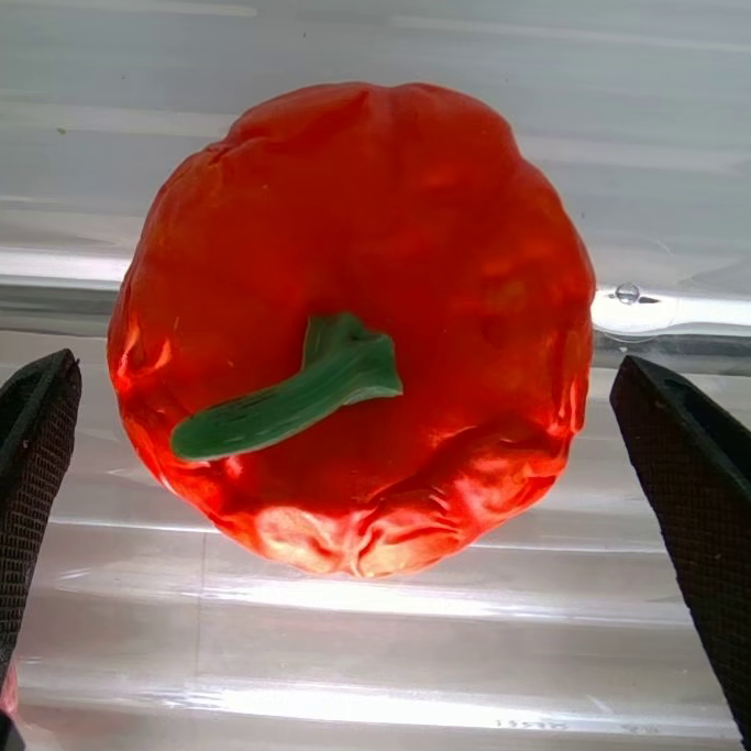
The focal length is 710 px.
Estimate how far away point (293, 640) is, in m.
0.174
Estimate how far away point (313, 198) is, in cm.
9.8
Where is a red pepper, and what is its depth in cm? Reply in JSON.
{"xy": [349, 337], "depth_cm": 9.3}
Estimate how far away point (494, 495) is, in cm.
10.2
